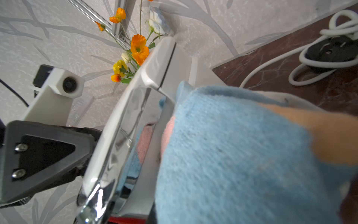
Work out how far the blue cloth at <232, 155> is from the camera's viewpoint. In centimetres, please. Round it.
5 cm or so.

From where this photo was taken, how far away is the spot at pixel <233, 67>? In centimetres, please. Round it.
Around 40 cm.

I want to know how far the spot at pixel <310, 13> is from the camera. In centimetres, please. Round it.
I'd say 28 cm.

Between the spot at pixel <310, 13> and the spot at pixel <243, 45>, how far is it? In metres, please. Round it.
That's roughly 0.15 m.

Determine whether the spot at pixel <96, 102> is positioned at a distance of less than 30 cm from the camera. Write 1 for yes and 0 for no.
0

